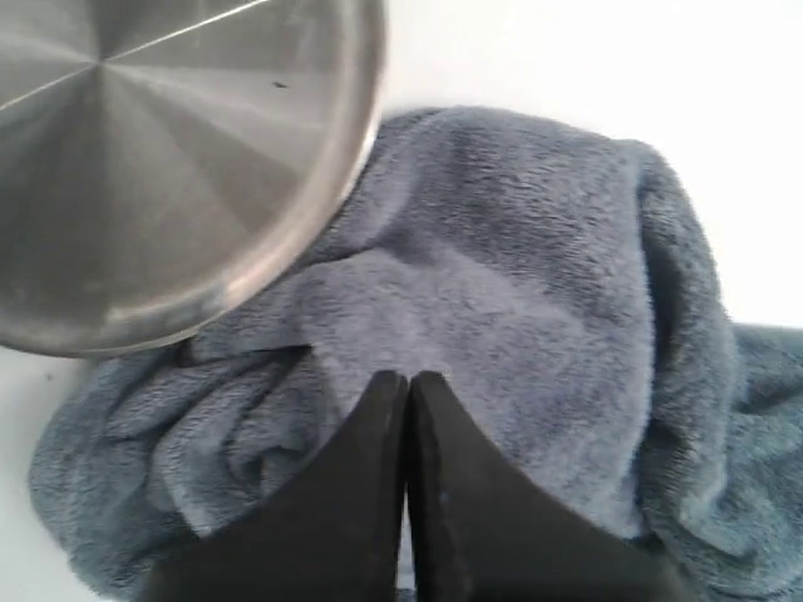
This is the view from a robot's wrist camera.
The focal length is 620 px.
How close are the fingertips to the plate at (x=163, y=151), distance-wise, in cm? It's 21.3 centimeters.
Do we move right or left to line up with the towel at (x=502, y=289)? Right, I think.
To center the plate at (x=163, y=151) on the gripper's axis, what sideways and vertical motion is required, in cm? You'd move 10.6 centimeters to the left and 2.8 centimeters up.
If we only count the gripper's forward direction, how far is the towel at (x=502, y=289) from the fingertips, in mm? Something like 99 millimeters.
